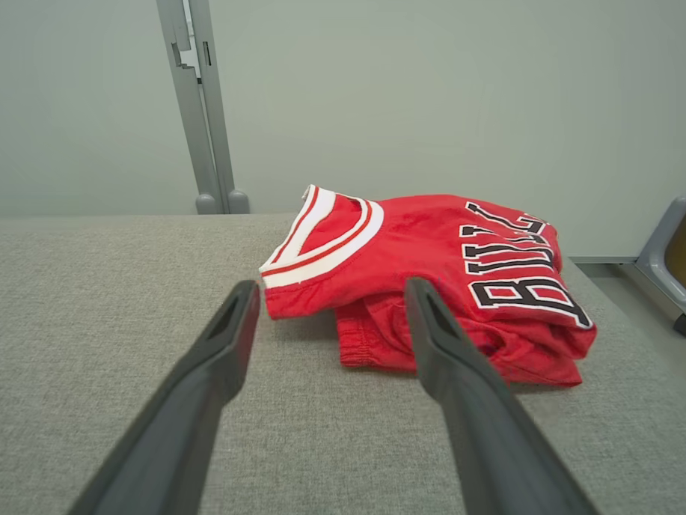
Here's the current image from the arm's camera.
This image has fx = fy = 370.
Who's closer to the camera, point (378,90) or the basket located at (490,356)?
I don't see the basket anywhere in the frame.
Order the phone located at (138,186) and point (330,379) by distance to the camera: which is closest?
This photo doesn't show any phone.
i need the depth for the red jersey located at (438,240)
roughly 265 mm
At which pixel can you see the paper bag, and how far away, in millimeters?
This image doesn't seem to have a paper bag in it.
